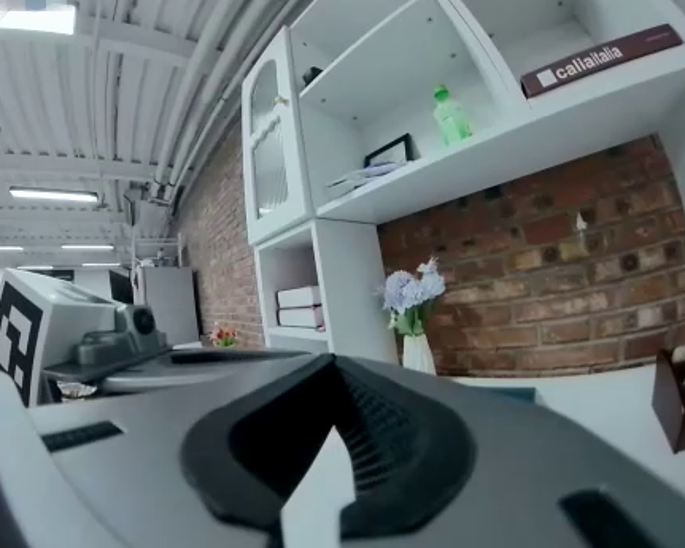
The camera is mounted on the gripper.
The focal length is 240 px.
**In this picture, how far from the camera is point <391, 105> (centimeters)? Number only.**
57.3

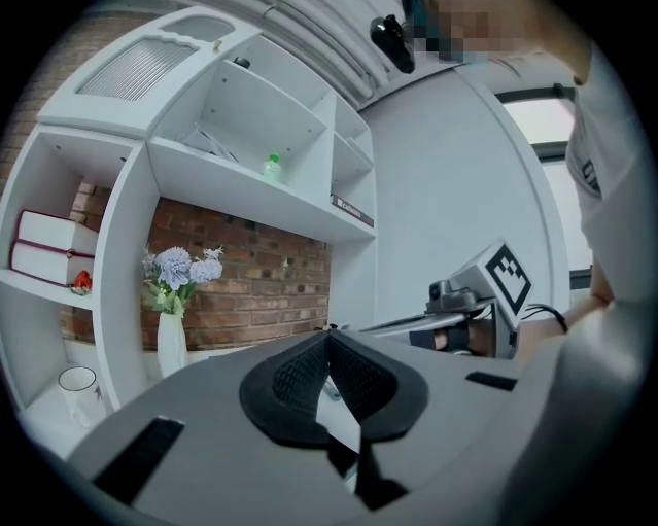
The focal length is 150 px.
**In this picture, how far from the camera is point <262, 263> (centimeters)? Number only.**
57.4

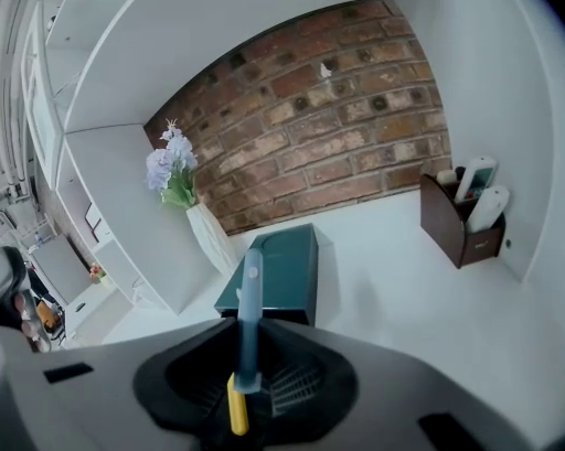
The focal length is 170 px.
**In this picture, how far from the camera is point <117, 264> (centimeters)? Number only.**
38.7

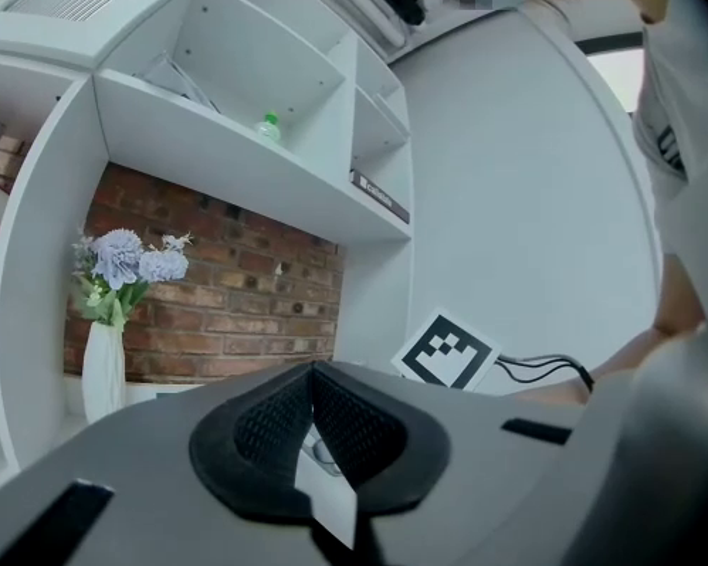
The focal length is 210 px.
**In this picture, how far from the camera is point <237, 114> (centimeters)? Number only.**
40.3

